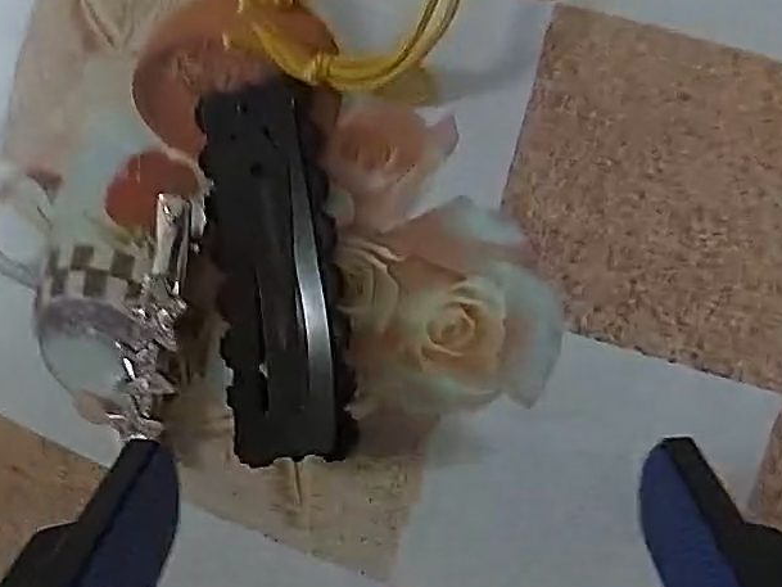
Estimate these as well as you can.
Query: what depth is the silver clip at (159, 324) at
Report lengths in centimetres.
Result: 16.7 centimetres
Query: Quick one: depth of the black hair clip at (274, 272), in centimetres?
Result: 16.1 centimetres
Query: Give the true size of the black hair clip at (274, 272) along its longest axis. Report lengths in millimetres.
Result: 80 millimetres
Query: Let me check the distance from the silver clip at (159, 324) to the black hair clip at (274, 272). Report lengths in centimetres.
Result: 3.0 centimetres
